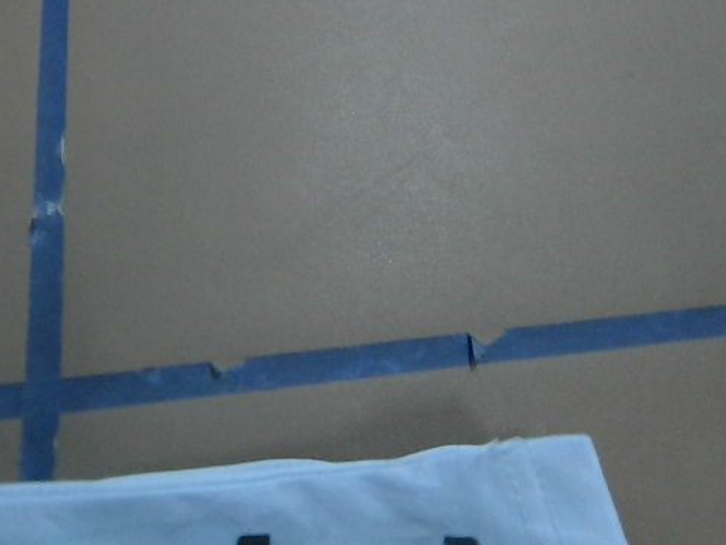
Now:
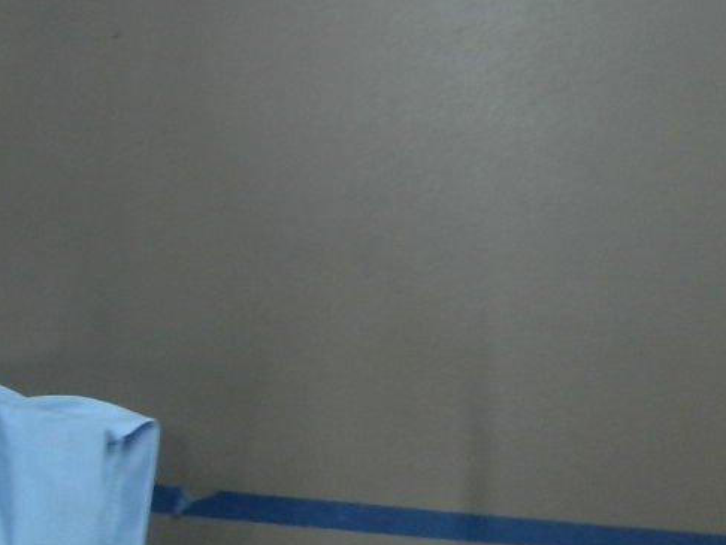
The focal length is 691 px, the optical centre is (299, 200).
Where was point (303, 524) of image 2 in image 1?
[620, 345]
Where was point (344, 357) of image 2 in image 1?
[585, 171]
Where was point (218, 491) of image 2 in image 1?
[509, 330]
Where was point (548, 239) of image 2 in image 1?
out of view
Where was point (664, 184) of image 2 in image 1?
out of view
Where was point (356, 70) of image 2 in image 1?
out of view
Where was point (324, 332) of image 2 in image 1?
[554, 152]
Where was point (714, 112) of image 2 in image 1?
out of view
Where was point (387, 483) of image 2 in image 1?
[688, 283]
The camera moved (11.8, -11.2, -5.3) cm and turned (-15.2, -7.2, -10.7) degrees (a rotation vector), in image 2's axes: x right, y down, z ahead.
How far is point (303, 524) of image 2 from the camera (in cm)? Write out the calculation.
Match in image 1: (620, 345)
Lens distortion: small
Corrected for the turn = (620, 345) rotated by (15.2, 7.2, 10.7) degrees = (703, 231)
Disparity in x = 703 − 303 = 400 px
Pixels from centre = 703 − 299 = 404 px
Depth = (focal length × move right − pixels from centre × move ahead) ÷ disparity = (691 × 11.8 − 404 × (-5.3)) ÷ 400 = (8153.8 − (-2141.2)) ÷ 400 = 10295 ÷ 400 = 25.7 cm
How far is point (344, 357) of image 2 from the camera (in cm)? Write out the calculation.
Match in image 1: (585, 171)
Lens distortion: small
Corrected for the turn = (585, 171) rotated by (15.2, 7.2, 10.7) degrees = (725, 43)
Disparity in x = 725 − 344 = 381 px
Pixels from centre = 725 − 299 = 426 px
Depth = (focal length × move right − pixels from centre × move ahead) ÷ disparity = (691 × 11.8 − 426 × (-5.3)) ÷ 381 = (8153.8 − (-2257.8)) ÷ 381 = 10411.6 ÷ 381 = 27.3 cm
